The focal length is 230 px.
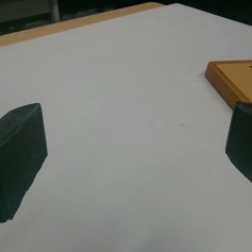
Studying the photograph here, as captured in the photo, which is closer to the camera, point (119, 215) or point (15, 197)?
point (15, 197)

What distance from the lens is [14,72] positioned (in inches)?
12.35

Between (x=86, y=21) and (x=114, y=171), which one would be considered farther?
(x=86, y=21)

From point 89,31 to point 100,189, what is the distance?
0.347m

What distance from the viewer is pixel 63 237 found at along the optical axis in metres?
0.159

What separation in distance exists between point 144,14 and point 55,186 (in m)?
0.490

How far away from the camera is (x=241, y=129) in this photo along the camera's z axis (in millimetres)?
89

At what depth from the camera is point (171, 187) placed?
0.197 metres

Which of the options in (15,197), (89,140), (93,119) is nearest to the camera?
(15,197)

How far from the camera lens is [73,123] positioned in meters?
0.247

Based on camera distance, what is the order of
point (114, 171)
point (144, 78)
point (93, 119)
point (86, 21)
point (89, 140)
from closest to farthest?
1. point (114, 171)
2. point (89, 140)
3. point (93, 119)
4. point (144, 78)
5. point (86, 21)

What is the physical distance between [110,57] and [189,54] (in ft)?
0.454

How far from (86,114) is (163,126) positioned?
0.283 feet

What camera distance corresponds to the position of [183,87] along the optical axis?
1.037 feet

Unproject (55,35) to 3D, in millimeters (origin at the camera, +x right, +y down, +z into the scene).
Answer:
(-128, -165, 416)

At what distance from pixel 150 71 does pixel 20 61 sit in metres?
0.194

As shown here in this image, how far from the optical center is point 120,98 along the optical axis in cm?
28.7

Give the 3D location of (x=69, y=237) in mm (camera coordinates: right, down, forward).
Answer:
(-39, 78, 160)

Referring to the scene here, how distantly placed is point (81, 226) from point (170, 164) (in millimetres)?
97

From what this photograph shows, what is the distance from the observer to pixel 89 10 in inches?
83.15

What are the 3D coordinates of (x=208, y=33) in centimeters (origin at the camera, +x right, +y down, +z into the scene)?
(17.2, -19.4, 48.5)

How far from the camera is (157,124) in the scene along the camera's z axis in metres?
0.255

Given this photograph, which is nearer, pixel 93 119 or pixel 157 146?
pixel 157 146
